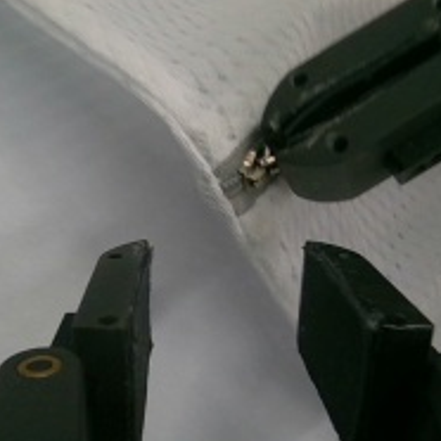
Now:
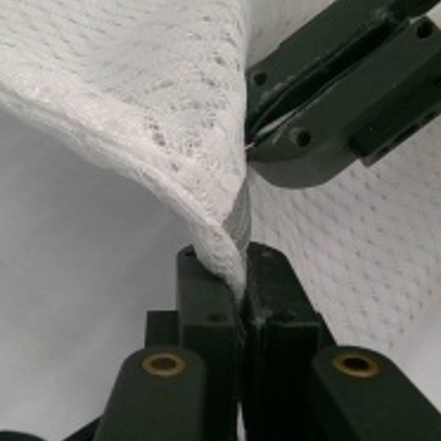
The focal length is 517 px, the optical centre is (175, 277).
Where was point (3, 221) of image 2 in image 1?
[69, 198]
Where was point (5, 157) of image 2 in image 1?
[76, 143]
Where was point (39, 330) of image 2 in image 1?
hidden
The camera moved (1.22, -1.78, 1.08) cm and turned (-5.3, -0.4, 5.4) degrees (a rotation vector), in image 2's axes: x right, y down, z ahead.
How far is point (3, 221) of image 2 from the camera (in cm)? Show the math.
Same point in image 1: (69, 198)
Lens distortion: small
Corrected for the turn = (69, 198) rotated by (5.3, 0.4, -5.4) degrees = (62, 159)
Shift in y = 159 − 221 = -62 px
Pixels from centre = 159 − 277 = -118 px
Depth = (focal length × move down − pixels from centre × move ahead) ÷ shift = (517 × (-1.78) − (-118) × 1.08) ÷ (-62) = (-920.26 − (-127.44)) ÷ (-62) = -792.82 ÷ (-62) = 12.8 cm
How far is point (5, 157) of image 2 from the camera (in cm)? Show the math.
Same point in image 1: (76, 143)
Lens distortion: small
Corrected for the turn = (76, 143) rotated by (5.3, 0.4, -5.4) degrees = (62, 101)
Shift in x = 62 − 5 = 57 px
Pixels from centre = 62 − 175 = -113 px
Depth = (focal length × move right − pixels from centre × move ahead) ÷ shift = (517 × 1.22 − (-113) × 1.08) ÷ 57 = (630.74 − (-122.04)) ÷ 57 = 752.78 ÷ 57 = 13.2 cm
